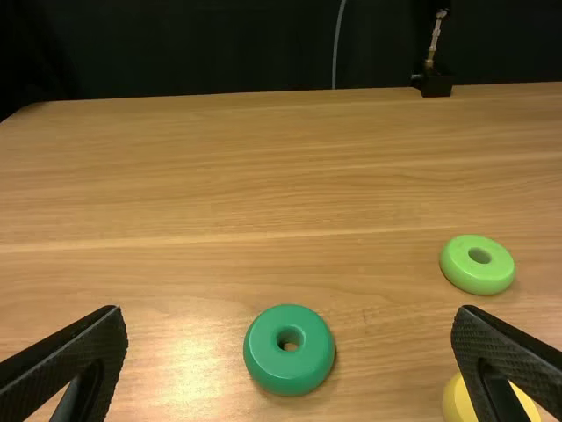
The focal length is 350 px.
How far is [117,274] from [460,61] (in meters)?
0.635

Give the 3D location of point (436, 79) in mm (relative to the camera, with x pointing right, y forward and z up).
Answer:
(241, 538, 204)

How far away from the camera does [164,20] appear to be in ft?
1.817

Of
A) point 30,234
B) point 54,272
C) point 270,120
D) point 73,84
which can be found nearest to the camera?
point 54,272

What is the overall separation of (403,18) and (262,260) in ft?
1.635

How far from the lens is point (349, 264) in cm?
28.7

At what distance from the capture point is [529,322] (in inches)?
9.48

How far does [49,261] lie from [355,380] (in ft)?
0.884

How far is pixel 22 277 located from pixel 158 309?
12.8 centimetres

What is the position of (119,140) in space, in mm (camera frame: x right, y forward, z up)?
(-222, 463, 93)

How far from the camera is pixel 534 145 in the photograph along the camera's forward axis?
42.8 cm

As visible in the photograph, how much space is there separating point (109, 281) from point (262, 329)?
0.142m

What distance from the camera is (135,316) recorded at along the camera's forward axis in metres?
0.253

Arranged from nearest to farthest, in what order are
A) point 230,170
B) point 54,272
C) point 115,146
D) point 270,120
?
point 54,272, point 230,170, point 115,146, point 270,120

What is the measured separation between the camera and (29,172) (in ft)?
1.331

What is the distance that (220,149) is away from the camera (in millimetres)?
437

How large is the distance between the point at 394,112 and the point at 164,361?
447 mm

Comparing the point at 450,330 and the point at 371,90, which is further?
the point at 371,90

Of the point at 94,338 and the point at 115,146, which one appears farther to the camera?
the point at 115,146

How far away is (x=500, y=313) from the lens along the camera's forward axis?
9.72 inches

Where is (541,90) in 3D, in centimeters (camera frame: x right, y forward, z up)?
(42.7, 56.4, 19.6)

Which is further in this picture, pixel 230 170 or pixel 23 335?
pixel 230 170

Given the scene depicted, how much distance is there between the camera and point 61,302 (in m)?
0.263
